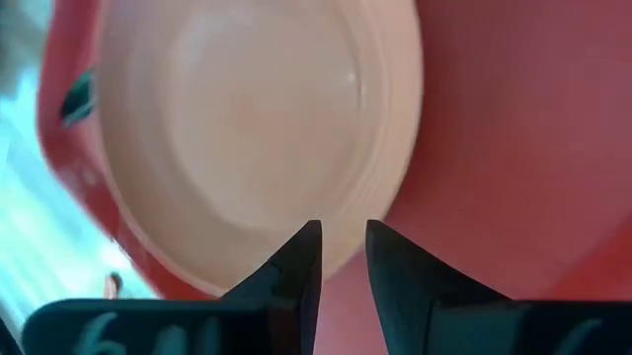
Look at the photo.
| the plate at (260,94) sideways distance from gripper (centimeters; use signs: + is right) | -5.0 |
| fingertips to the plate along approach axis (centimeters) | 12.9 |
| vertical end effector jog to the plate in wrist frame (centimeters; count down as positive) | -3.6 |
